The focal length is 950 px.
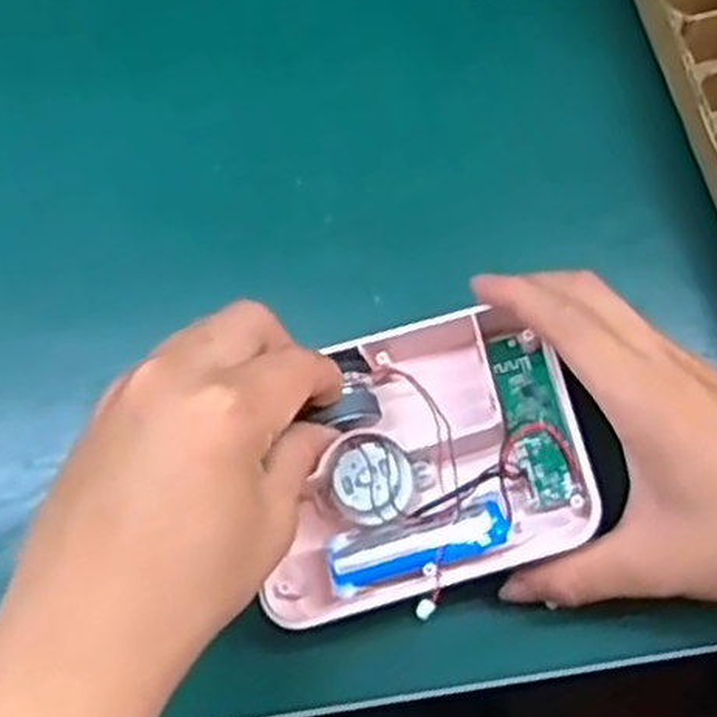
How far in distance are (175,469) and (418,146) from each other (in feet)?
0.897

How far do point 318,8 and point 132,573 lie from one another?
0.334 metres

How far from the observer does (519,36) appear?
0.480m

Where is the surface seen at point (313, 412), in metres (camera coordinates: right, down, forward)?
(-0.015, 0.019, 0.375)

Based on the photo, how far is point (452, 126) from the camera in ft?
1.650

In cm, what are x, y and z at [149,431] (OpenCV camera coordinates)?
(-5.9, 1.9, 29.9)

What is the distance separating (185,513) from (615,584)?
0.160 metres

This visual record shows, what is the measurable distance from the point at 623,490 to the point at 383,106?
26.3 cm

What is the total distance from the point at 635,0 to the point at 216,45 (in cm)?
22.8

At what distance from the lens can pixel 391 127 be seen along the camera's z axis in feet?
1.683

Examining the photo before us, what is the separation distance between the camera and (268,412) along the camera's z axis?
0.314 metres

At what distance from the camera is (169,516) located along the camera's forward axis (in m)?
0.296

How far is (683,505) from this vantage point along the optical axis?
1.088 feet

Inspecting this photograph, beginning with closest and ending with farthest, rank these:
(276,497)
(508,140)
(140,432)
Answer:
(140,432) → (276,497) → (508,140)

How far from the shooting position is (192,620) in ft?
1.004

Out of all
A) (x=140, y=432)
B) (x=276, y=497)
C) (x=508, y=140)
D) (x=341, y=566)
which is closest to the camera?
(x=140, y=432)

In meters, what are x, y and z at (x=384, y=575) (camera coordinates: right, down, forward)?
(0.012, 0.079, 0.377)

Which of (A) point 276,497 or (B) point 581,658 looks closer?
(A) point 276,497

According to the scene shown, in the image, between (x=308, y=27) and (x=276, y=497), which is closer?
(x=276, y=497)

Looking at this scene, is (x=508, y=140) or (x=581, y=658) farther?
(x=508, y=140)

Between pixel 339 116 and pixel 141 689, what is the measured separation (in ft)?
1.045

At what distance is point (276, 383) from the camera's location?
1.047ft

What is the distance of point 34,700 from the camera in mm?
286
